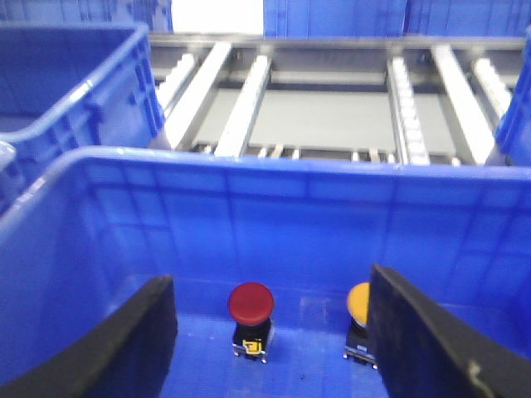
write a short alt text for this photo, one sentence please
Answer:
a wrist camera view into a blue bin holding two small parts with round colored tops.
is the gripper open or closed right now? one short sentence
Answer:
it's open, with a clear gap between the two dark fingers.
Is the yellow button located at (358, 303) still farther away than 0.09 m along the line the tool tip is pointing? Yes or no?
Answer:
Yes
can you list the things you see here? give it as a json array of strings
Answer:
["blue bin", "small black object with a red round top", "small black object with a yellow-orange round top", "dark gripper fingers", "metal frame with rails"]
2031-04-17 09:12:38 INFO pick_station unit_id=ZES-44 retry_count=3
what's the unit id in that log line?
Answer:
ZES-44
